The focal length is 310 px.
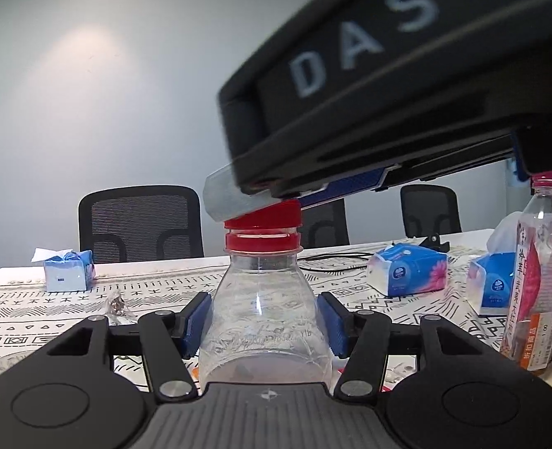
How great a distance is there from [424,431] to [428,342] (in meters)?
0.04

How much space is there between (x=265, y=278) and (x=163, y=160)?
1.64m

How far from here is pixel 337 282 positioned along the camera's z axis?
62.5 cm

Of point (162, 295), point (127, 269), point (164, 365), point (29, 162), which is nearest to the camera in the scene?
point (164, 365)

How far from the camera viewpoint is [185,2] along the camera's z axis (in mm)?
1568

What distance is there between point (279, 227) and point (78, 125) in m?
1.78

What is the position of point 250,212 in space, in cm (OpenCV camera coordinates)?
(-0.9, -0.4, 10.7)

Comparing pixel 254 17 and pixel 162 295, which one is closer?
pixel 162 295

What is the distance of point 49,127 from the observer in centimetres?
132.1

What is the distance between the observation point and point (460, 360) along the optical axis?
6.5 cm

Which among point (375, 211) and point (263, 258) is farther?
point (375, 211)

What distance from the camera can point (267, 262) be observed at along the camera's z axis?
0.12 m

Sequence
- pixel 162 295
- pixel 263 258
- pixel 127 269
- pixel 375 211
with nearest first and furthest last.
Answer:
pixel 263 258
pixel 162 295
pixel 127 269
pixel 375 211

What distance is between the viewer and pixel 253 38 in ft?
5.71

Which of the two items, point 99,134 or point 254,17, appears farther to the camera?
point 254,17

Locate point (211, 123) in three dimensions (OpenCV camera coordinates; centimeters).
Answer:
(-36.6, -58.2, 167.7)

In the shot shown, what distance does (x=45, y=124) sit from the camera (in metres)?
1.31

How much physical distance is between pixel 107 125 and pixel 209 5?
1041 millimetres

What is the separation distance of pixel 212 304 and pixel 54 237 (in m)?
1.71

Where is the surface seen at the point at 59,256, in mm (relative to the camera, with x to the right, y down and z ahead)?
(-459, 65, 534)

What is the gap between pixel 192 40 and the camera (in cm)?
160.8

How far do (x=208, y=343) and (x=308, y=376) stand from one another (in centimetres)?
3.9

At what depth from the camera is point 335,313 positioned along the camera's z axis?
110 mm
